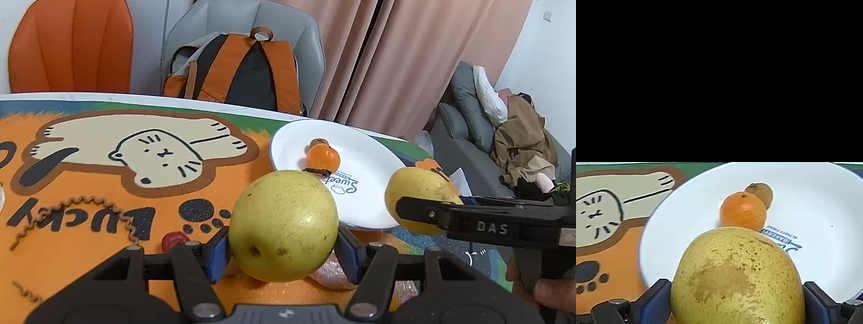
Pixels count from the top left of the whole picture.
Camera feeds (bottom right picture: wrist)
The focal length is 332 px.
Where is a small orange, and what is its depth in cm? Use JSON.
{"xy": [743, 210], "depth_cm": 28.7}
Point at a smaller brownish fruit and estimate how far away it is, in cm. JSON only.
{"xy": [759, 193], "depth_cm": 30.8}
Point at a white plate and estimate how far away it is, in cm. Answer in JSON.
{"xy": [839, 233], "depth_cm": 28.0}
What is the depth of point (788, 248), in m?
0.283
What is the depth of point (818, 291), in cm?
11.8
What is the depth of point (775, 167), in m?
0.338
